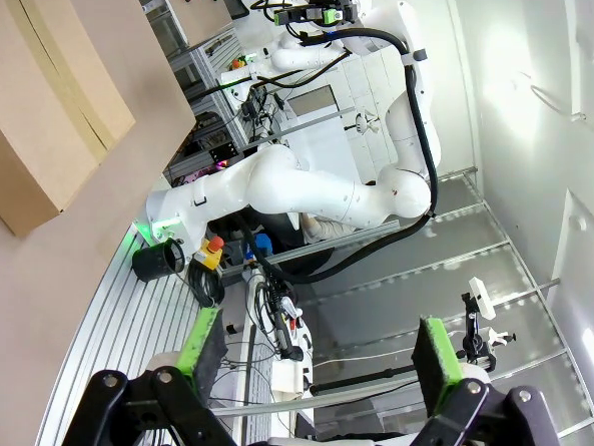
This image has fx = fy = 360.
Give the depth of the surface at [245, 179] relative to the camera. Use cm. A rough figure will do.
87 cm
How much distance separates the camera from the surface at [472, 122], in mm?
3569 mm
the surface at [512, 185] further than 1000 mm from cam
yep
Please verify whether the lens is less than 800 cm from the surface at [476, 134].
yep
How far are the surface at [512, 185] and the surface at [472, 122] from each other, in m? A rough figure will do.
0.97 m
